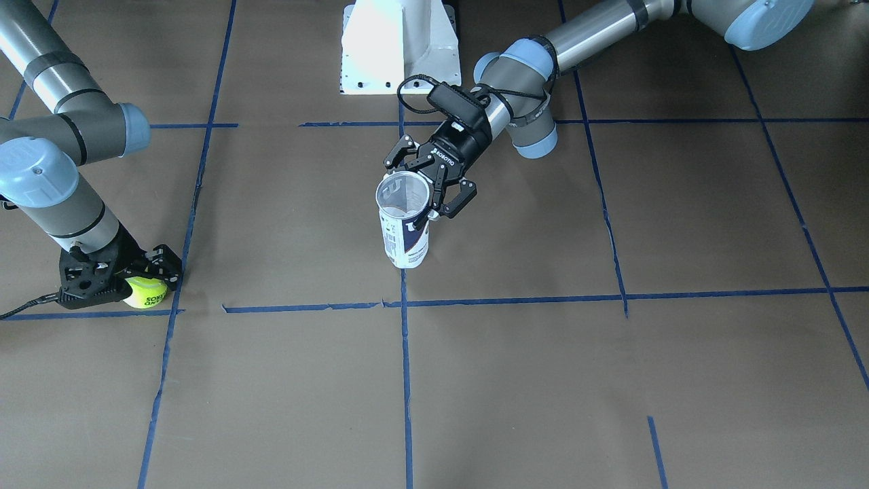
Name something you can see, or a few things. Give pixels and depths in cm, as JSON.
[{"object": "clear tennis ball can", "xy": [402, 195], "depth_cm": 74.1}, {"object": "white pedestal column with base", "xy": [385, 43], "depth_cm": 100.4}]
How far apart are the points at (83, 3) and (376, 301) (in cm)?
100.7
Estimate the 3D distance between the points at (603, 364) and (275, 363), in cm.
55.9
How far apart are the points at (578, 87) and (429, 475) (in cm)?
85.9
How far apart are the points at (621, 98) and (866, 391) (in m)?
0.715
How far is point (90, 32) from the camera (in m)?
1.065
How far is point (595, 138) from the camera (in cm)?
100.9
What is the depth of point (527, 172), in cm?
96.2
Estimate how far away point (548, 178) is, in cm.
95.9
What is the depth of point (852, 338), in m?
0.847
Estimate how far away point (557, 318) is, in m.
0.838
